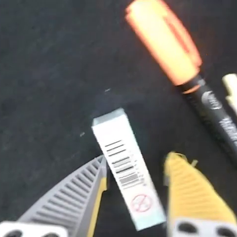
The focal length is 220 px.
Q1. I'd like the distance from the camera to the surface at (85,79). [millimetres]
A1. 129

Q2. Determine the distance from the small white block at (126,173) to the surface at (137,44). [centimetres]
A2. 7.2

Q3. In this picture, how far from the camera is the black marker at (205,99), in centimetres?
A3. 12.4

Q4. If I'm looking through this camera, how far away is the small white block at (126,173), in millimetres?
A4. 124

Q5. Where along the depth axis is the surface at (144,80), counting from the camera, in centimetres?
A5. 13.1

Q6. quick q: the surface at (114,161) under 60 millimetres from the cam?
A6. No

